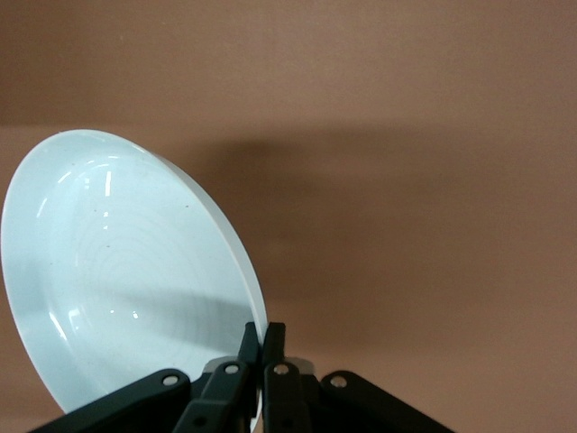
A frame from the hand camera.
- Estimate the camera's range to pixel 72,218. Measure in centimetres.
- 19.2 centimetres.
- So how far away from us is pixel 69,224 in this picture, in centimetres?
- 19.3 centimetres.
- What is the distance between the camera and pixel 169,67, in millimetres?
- 361 millimetres.
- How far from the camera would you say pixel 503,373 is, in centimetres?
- 47.0 centimetres.
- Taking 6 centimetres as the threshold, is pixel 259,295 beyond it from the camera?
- Yes.
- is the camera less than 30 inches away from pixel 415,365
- Yes.
